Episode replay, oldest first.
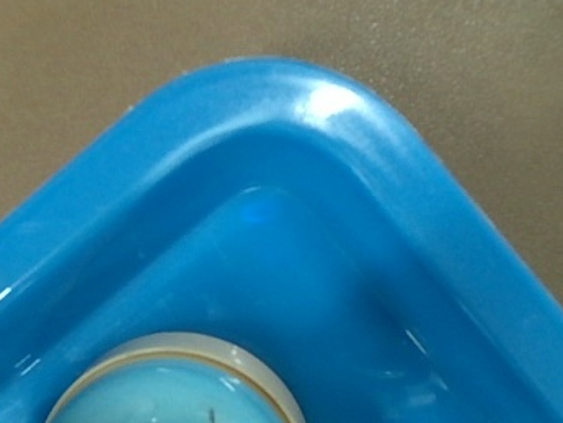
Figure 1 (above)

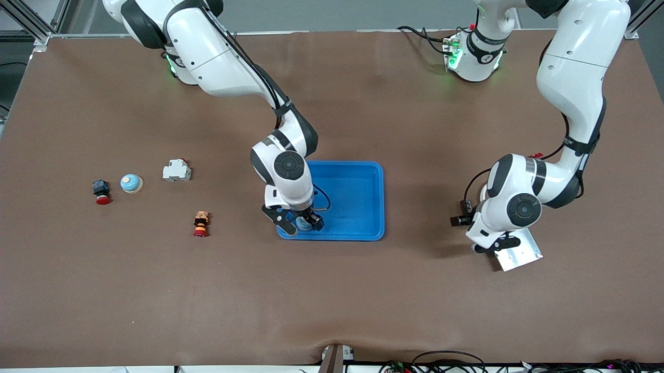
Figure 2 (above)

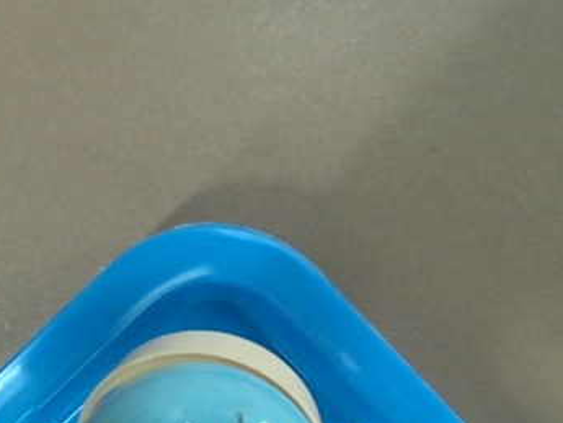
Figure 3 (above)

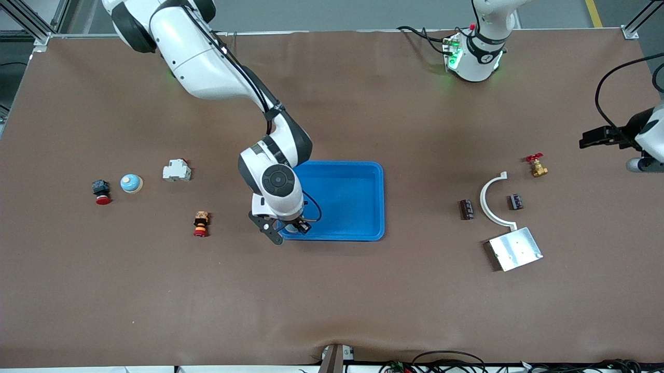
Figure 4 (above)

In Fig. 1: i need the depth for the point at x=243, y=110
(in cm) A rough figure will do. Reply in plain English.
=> Estimated at 12 cm.
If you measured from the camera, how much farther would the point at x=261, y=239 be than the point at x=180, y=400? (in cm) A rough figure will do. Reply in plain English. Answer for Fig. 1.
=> Around 3 cm, I think.
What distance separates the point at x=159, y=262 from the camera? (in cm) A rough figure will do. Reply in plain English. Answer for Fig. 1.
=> It's 15 cm away.
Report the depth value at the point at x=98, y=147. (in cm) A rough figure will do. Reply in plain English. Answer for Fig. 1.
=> 12 cm or so.
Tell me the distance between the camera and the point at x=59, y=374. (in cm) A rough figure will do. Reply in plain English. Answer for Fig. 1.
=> I'd estimate 15 cm.
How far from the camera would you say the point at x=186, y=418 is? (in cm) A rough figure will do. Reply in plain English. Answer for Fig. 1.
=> I'd estimate 12 cm.
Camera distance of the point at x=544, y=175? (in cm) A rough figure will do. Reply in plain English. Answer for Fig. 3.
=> Looks like 20 cm.
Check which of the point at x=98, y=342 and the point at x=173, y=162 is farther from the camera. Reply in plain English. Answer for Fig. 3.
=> The point at x=173, y=162 is farther.
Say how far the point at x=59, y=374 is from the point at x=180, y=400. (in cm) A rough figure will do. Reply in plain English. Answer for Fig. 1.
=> 5 cm or so.
